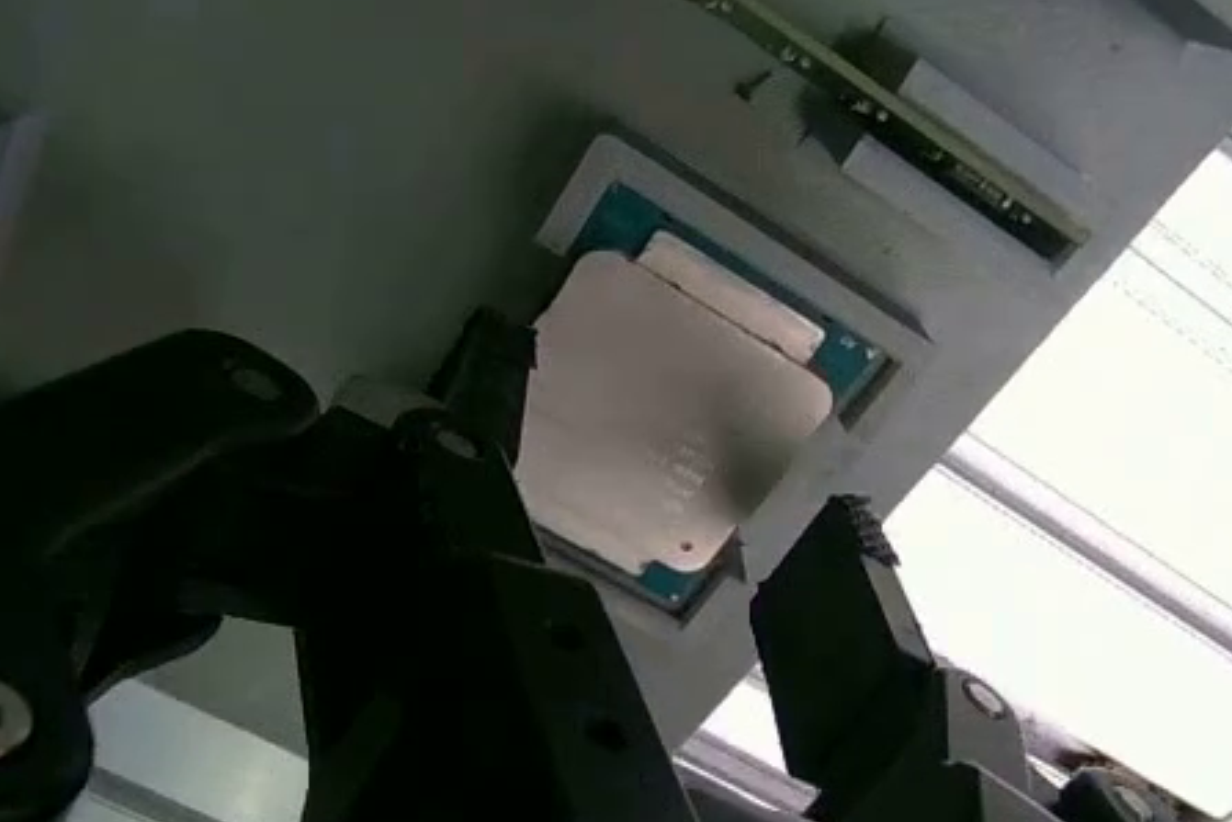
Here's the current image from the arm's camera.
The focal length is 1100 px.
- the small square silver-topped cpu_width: 40 millimeters
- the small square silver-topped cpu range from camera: 157 millimeters
